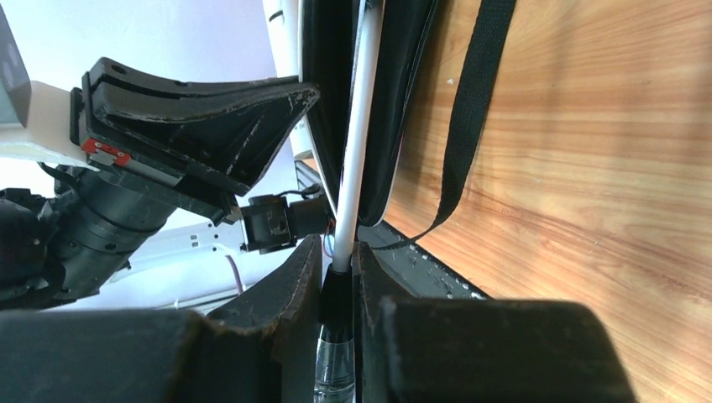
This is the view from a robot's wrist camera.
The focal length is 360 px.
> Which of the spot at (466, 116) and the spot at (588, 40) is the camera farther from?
spot at (466, 116)
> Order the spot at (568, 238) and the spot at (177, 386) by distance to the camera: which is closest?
spot at (177, 386)
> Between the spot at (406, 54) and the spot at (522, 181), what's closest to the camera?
spot at (522, 181)
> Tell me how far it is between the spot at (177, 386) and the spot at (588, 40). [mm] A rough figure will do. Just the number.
174
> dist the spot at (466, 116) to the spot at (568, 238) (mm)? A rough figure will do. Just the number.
91
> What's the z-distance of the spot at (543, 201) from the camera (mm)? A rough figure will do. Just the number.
179
